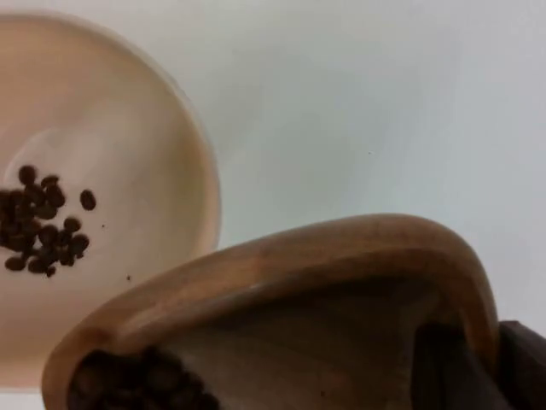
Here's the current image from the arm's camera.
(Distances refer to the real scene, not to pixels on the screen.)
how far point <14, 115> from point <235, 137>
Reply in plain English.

The actual distance between point <14, 115> and point <235, 137> is close to 146 millimeters.

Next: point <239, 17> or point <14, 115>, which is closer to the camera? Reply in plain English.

Measured from the camera, the closer of point <239, 17> and point <14, 115> is point <14, 115>.

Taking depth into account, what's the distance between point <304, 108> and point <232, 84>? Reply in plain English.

Point <304, 108> and point <232, 84> are 57 millimeters apart.

